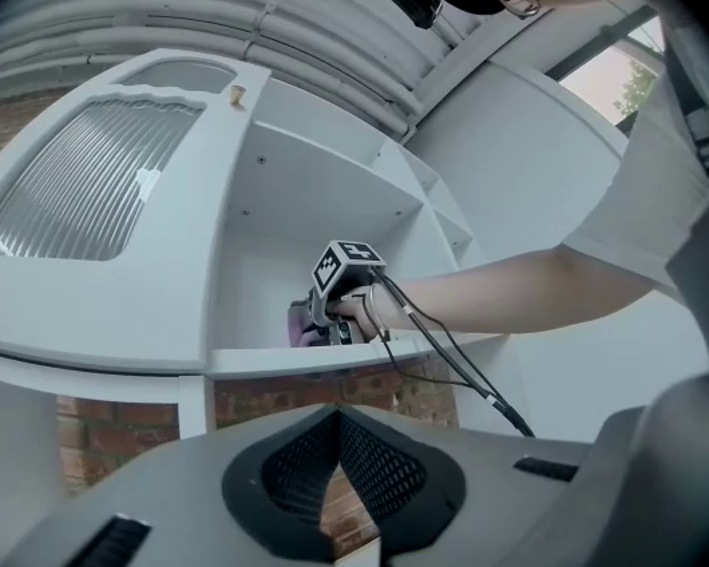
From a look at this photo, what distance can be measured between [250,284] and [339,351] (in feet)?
0.993

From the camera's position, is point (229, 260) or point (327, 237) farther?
point (327, 237)

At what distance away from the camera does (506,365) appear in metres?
0.505

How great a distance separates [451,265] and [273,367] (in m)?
0.395

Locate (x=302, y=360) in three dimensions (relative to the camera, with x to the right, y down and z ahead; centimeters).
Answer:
(-3.7, 5.6, 13.8)

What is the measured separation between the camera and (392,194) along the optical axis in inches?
16.48

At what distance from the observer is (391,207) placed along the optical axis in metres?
0.455

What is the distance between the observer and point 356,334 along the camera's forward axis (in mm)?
267

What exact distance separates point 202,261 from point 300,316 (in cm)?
27.7

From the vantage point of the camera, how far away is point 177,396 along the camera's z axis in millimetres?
79

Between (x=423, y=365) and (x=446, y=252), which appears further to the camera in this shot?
(x=423, y=365)

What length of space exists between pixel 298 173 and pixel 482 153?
43.29 inches

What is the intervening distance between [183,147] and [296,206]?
268 millimetres

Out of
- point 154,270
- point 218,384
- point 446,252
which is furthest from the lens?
point 446,252

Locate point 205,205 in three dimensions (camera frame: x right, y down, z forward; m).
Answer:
(-0.109, -0.060, 0.124)

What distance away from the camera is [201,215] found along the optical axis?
11.9 cm

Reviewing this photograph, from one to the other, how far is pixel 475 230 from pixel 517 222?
0.201 m

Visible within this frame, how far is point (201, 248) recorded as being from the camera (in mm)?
110

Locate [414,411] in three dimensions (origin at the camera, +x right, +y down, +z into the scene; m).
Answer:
(0.203, 0.418, 0.582)

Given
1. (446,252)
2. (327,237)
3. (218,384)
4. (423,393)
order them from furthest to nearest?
(423,393), (327,237), (446,252), (218,384)

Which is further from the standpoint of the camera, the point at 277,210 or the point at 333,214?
the point at 333,214

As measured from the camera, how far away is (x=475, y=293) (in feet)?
0.652

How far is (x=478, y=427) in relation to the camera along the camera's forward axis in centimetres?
52.3
